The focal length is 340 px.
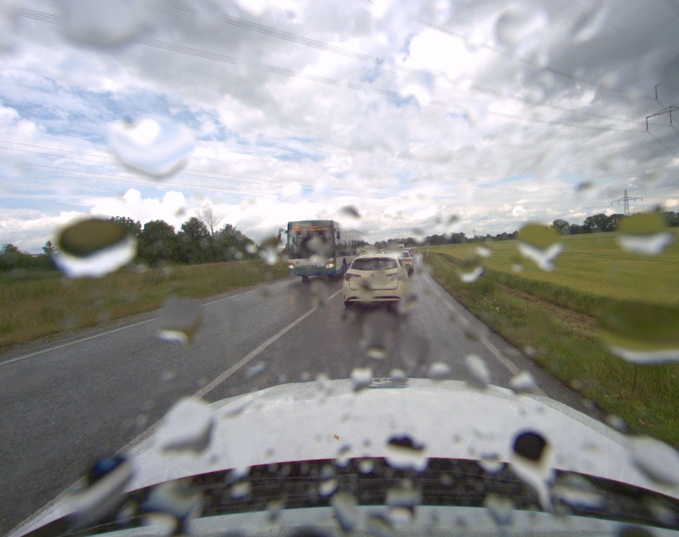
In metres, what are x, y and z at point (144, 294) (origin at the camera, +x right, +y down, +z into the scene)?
(-7.50, 0.95, 14.43)

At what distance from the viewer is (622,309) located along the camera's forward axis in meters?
8.57

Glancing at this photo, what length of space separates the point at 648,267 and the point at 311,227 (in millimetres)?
19475

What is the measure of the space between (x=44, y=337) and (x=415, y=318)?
7673 mm

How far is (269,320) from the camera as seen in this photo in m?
8.00

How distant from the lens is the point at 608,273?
1696 cm

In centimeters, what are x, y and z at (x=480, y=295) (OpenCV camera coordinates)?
(383, 71, 897)

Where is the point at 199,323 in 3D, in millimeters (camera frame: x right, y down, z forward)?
(-3012, 1173, 8024)

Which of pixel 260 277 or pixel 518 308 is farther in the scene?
pixel 260 277

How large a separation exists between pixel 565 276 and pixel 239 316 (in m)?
15.9

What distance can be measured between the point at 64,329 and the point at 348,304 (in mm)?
6121

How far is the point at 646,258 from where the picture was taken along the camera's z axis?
2399 centimetres

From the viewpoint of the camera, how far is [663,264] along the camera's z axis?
19.9 m

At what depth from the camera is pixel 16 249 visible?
174ft

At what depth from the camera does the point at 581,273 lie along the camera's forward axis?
55.7 ft

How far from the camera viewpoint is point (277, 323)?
24.9 ft

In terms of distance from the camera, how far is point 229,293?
13.9 meters

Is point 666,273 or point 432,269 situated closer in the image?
point 666,273

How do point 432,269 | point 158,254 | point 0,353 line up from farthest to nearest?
point 158,254, point 432,269, point 0,353

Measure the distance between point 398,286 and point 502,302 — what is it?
3.23m

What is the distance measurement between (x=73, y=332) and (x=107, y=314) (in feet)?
6.76

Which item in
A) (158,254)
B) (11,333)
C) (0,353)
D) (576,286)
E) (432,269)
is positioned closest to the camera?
(0,353)

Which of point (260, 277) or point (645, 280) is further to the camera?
point (260, 277)
